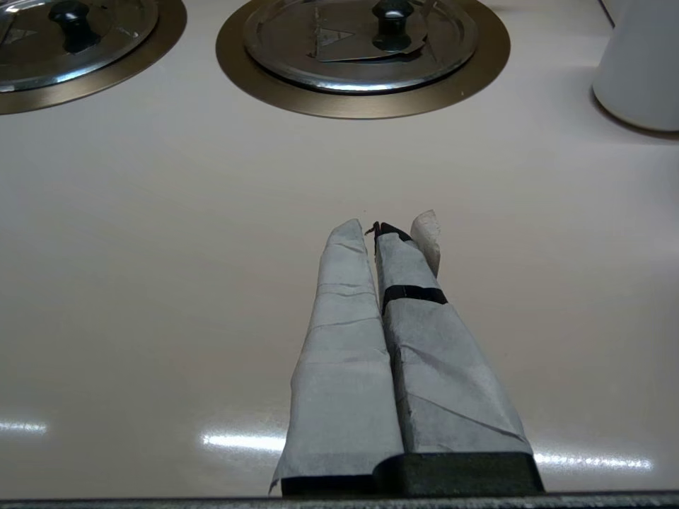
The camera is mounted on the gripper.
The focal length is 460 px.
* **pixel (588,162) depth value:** 13.9 in.
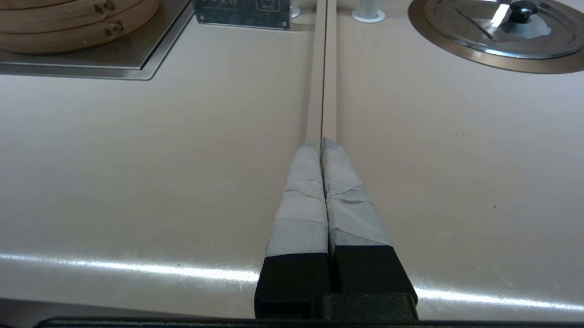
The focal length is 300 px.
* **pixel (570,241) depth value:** 9.6 in.
